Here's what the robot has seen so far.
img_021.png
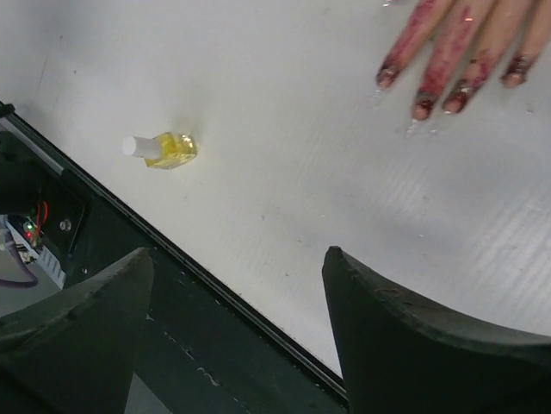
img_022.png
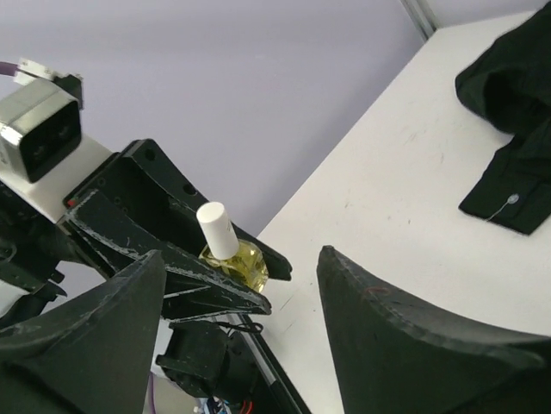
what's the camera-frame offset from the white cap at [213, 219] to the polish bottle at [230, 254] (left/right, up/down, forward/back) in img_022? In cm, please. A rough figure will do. 1 centimeter to the right; 2 centimeters down; 2 centimeters forward
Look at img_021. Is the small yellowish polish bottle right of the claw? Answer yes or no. no
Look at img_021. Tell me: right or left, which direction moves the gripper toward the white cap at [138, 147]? left
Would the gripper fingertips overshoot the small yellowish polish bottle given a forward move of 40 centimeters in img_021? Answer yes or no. yes
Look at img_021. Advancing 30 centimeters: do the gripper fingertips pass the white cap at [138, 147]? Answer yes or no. yes
